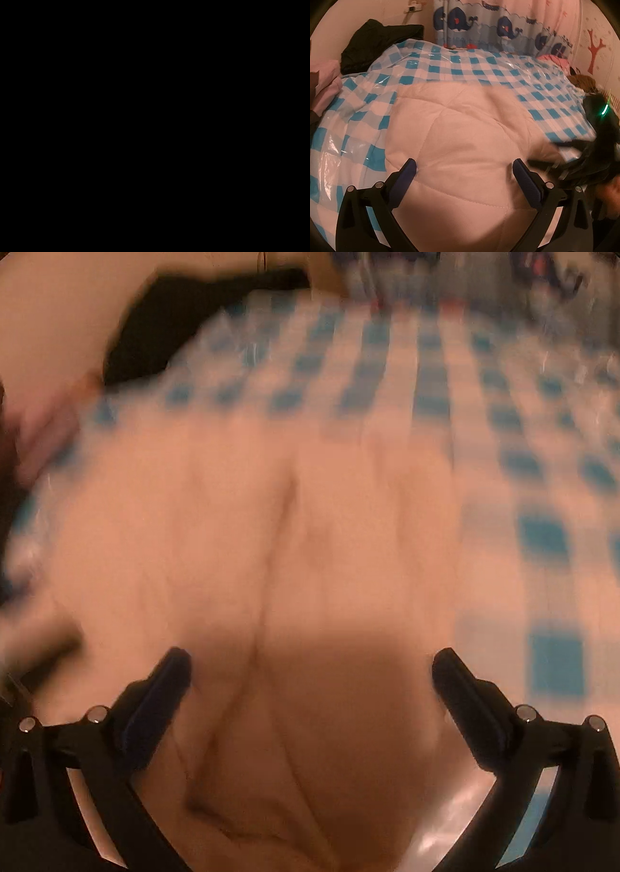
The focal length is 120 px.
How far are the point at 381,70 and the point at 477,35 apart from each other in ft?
2.56

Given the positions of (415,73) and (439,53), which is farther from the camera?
(439,53)

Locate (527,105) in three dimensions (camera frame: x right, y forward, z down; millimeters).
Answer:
(238, 395, -77)

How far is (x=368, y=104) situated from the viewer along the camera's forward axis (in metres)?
0.28

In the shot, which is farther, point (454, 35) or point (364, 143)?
point (454, 35)

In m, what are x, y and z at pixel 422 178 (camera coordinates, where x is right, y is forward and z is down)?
(-0.042, 0.108, 0.053)

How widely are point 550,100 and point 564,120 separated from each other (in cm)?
14.4

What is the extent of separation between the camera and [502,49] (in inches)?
31.17

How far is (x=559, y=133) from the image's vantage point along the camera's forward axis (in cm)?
29.1

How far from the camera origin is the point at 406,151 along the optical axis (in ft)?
0.40

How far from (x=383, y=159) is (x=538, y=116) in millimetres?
453

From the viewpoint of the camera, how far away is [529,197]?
0.229 ft

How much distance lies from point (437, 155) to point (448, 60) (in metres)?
0.58

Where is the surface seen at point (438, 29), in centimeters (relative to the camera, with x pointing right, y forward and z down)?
(-18.2, 65.1, -70.6)

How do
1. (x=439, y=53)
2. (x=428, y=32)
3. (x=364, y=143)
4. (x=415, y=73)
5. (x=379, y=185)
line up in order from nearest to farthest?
(x=379, y=185), (x=364, y=143), (x=415, y=73), (x=439, y=53), (x=428, y=32)

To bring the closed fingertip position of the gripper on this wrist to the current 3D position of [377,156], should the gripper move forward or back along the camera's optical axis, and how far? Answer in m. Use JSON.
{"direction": "forward", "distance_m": 0.055}

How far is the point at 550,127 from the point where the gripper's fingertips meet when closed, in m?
0.34

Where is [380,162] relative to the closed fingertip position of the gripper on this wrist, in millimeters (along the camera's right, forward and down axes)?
(-158, 49, 35)

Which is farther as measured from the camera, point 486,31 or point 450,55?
point 486,31

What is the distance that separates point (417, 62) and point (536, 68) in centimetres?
75.5

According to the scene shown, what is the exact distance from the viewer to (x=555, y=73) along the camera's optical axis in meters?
0.71

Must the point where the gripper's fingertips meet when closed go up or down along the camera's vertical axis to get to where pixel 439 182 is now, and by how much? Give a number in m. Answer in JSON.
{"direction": "down", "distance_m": 0.020}

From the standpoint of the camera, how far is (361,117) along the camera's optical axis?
8.91 inches

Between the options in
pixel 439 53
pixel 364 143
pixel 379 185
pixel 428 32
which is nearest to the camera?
pixel 379 185

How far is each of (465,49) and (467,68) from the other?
437 millimetres

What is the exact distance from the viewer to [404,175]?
0.270ft

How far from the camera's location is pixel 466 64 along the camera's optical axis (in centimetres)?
58.6
